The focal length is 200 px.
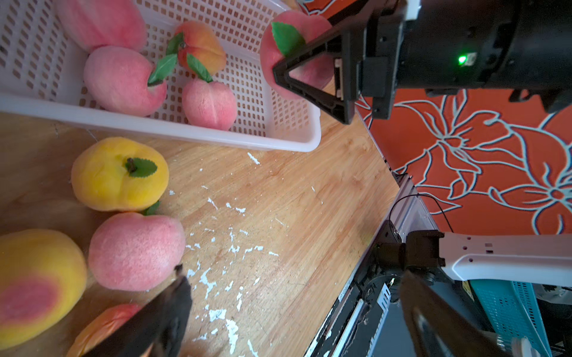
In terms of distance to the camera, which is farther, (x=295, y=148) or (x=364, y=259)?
(x=364, y=259)

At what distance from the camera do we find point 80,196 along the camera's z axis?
190mm

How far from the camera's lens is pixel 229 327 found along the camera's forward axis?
10.68 inches

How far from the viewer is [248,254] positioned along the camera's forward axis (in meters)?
0.311

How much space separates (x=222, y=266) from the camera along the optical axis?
0.939 feet

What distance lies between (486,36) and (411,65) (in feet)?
0.134

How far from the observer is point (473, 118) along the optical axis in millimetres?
493

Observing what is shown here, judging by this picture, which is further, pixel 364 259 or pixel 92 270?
pixel 364 259

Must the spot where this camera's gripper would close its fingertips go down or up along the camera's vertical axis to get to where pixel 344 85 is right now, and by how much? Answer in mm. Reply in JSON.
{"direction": "up", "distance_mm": 110}

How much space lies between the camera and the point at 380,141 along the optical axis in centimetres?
67.2

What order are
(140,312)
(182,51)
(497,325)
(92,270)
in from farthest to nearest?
(497,325) > (182,51) > (92,270) > (140,312)

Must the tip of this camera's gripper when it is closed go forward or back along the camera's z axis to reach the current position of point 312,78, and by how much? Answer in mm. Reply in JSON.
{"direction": "forward", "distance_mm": 80}

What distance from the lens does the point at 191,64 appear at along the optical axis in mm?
261

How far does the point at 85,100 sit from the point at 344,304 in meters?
0.504

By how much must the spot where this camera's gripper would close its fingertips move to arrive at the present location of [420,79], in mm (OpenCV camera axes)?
(96, -114, 51)

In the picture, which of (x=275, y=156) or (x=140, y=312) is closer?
(x=140, y=312)

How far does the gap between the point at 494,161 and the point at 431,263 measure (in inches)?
13.40

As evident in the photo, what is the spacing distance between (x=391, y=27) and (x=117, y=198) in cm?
26.7

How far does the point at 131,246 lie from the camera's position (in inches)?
7.24

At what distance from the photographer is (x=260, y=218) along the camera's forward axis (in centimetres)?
33.7

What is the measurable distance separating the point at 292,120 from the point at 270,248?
0.207 m

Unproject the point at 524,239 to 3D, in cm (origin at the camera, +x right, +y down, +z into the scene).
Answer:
(37.0, 10.0, 31.4)

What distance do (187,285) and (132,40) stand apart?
0.932 feet

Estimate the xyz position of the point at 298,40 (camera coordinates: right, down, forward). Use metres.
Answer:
(0.008, -0.104, 0.168)

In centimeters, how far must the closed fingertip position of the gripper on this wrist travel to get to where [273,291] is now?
25.5

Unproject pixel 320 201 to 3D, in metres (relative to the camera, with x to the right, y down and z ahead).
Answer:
(0.065, 0.057, 0.419)

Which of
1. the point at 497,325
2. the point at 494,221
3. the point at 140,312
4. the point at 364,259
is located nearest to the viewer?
the point at 140,312
